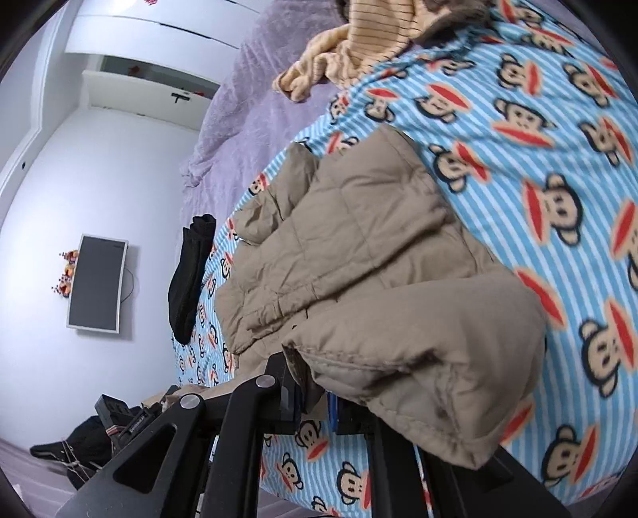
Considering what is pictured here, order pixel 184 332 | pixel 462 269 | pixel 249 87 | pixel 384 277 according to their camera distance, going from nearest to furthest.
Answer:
pixel 462 269 → pixel 384 277 → pixel 249 87 → pixel 184 332

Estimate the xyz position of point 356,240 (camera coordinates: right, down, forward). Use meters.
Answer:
(0.052, -0.037, 0.287)

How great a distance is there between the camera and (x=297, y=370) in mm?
85

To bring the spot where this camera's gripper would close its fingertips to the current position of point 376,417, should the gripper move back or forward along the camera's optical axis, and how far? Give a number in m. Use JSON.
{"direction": "back", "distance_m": 0.069}

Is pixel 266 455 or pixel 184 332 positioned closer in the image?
pixel 266 455

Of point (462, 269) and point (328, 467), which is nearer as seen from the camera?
point (462, 269)

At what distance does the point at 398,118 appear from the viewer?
282 millimetres

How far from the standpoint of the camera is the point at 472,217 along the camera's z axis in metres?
0.217

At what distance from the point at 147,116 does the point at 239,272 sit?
2.862m

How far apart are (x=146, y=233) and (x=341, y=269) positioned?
2.022 meters

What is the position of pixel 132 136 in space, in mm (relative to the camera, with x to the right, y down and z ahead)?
(-1929, -1438, 1778)

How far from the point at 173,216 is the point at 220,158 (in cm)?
135.8

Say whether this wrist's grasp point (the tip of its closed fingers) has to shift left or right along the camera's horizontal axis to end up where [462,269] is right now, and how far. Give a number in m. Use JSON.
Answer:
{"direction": "right", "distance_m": 0.141}

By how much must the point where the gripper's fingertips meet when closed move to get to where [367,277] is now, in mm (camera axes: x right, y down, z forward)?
(64, -29, 159)

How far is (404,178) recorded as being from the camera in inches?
10.11

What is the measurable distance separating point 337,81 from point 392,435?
53.6 cm

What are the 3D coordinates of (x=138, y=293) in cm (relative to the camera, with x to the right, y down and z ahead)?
(-132.1, 16.5, 150.9)

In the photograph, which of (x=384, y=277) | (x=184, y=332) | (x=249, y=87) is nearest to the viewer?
(x=384, y=277)

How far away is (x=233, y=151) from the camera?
0.792 meters

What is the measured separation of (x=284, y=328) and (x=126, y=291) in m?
1.717

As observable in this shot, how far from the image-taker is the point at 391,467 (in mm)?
43

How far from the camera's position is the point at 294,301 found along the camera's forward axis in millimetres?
365

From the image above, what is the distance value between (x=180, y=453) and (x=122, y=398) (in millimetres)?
1880

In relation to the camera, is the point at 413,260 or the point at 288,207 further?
the point at 288,207

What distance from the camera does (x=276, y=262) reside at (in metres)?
0.395

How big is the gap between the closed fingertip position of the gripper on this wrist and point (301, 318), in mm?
238

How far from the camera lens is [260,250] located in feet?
1.468
